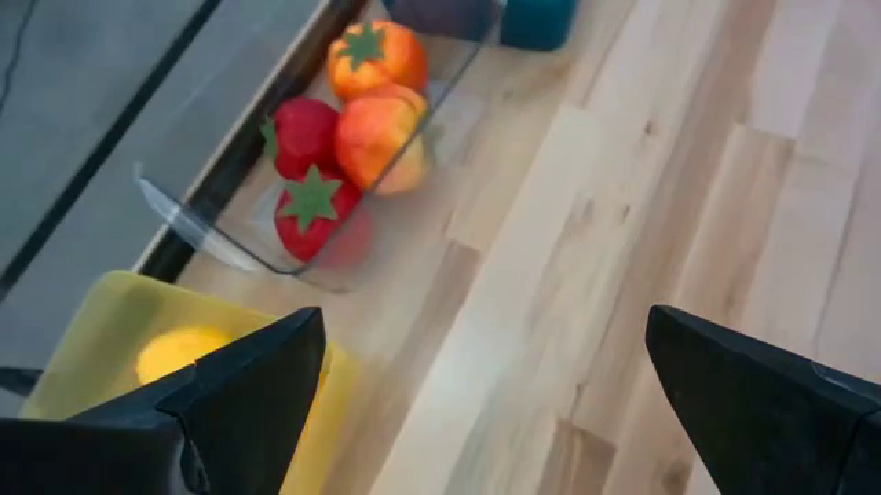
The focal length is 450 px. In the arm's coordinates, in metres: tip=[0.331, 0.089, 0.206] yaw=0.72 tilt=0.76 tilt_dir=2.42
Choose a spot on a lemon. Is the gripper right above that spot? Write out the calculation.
Lemon: pixel (181, 352)
Spot straight below the gripper: (500, 402)
Error right in the picture ≈ -0.212 m
Error up in the picture ≈ 0.031 m
Picture right, in the arm's axes = (cos(yaw), sin(yaw)) = (cos(0.72), sin(0.72)) = (0.752, 0.659)
Picture up, in the arm's axes = (-sin(yaw), cos(yaw)) = (-0.659, 0.752)
Move = error right × picture right + error up × picture up = -0.212 × (0.752, 0.659) + 0.031 × (-0.659, 0.752) = (-0.180, -0.116) m
New position = tip + move = (0.331, 0.089) + (-0.180, -0.116) = (0.151, -0.027) m
Length of the move = √((-0.180)² + (-0.116)²) = 0.214 m
Lined up (within 0.02 m)? 0.214 ≥ 0.02, so no
